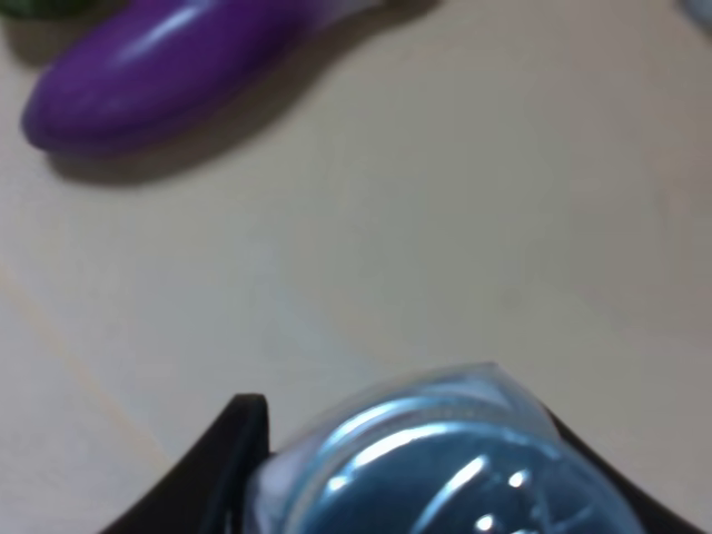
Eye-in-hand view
[INFO] camera-to-eggplant seen at (168, 67) distance: 25.6 cm
[INFO] camera-to-point at (560, 41) distance: 31.4 cm
[INFO] camera-to-point at (29, 494) distance: 26.8 cm
[INFO] camera-to-point at (328, 402) distance: 28.5 cm
[INFO] camera-to-point at (145, 427) distance: 27.6 cm
[INFO] camera-to-point at (193, 50) distance: 25.6 cm
